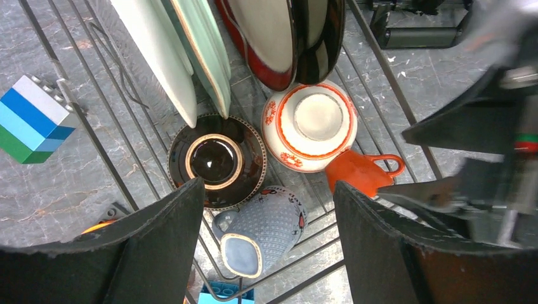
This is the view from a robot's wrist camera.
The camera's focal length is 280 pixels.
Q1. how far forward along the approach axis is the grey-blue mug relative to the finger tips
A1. 1.7 centimeters

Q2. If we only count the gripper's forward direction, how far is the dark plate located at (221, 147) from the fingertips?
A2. 9.0 centimeters

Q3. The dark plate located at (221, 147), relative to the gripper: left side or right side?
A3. left

